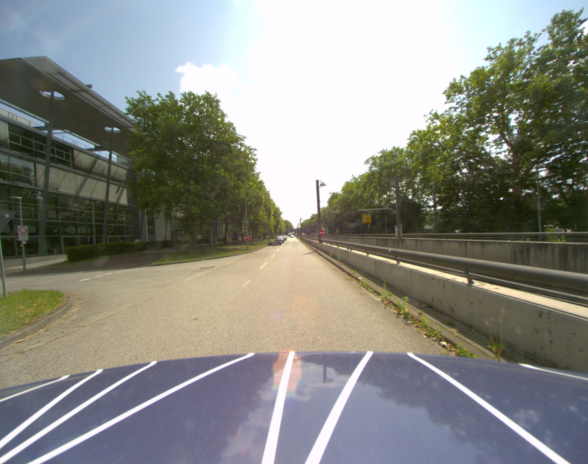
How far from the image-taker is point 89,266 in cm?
1875

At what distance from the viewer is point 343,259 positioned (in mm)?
11493

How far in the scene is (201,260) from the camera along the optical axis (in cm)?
1745

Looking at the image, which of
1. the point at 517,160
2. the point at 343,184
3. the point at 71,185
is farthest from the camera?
the point at 343,184

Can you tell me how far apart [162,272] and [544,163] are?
2629cm

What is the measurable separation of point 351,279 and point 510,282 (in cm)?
889

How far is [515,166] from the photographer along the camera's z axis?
878 inches

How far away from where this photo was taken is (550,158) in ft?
56.0

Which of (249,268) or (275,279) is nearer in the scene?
(275,279)

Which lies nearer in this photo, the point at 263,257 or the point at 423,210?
the point at 263,257

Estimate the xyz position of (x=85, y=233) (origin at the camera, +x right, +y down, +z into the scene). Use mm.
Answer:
(-38871, 278, 42630)

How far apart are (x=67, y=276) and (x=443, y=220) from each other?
135 feet

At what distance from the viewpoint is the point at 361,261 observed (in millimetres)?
8404

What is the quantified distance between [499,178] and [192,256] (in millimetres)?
31325

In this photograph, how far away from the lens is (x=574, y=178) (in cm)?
1504

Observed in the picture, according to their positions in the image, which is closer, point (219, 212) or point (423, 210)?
point (219, 212)

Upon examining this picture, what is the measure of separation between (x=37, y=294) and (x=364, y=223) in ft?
218

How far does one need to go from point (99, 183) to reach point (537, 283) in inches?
2073

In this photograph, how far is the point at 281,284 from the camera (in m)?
7.80

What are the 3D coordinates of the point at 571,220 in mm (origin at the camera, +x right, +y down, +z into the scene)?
(21674, -889, 18162)

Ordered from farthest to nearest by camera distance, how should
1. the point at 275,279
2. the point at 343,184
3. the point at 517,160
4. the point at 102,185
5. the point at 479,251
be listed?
the point at 343,184 > the point at 102,185 > the point at 517,160 > the point at 479,251 > the point at 275,279

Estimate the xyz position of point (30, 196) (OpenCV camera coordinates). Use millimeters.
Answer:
(-49830, -6640, 43269)

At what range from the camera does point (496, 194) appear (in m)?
24.9
